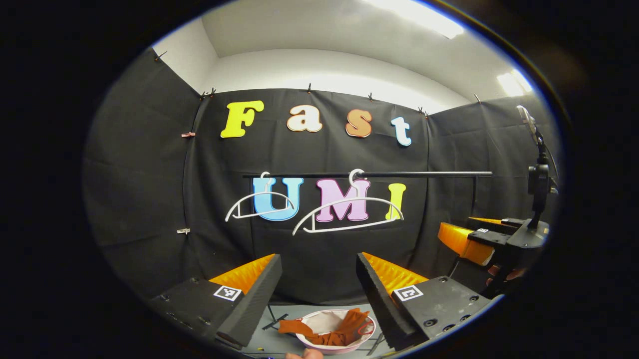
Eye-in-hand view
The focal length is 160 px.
Question: Say the depth of point column 344, row 139.
1. 165.9 cm
2. 40.2 cm
3. 103.5 cm
4. 64.5 cm
Answer: 3

Question: Point column 205, row 187 is how far from point column 384, row 213?
1. 233.7 cm
2. 123.1 cm
Answer: 2

Question: From the camera's point of view, is point column 384, row 213 more than 60 cm away?
1. No
2. Yes
Answer: 2

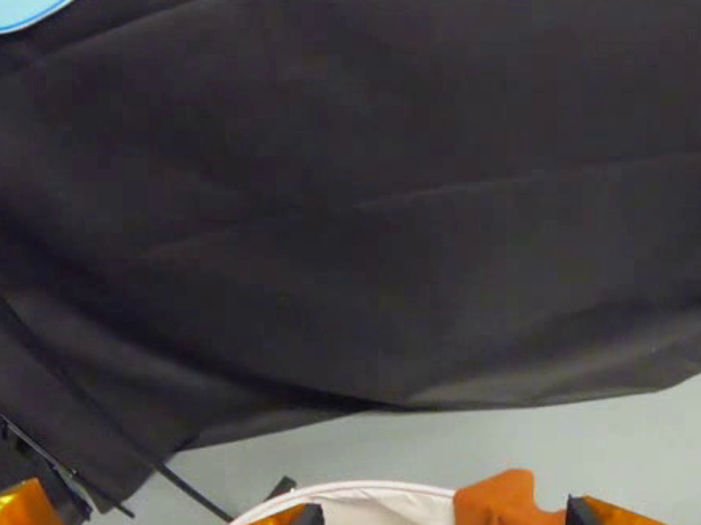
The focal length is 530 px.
Question: Say the depth of point column 460, row 272.
1. 32.0 cm
2. 68.1 cm
3. 144.9 cm
4. 15.1 cm
Answer: 2

Question: Point column 612, row 51 is how far from point column 460, row 272?
1. 13.0 cm
2. 22.4 cm
3. 38.5 cm
Answer: 3

Question: From the camera's point of view, is point column 612, row 51 more than 88 cm away?
1. No
2. Yes
Answer: 1

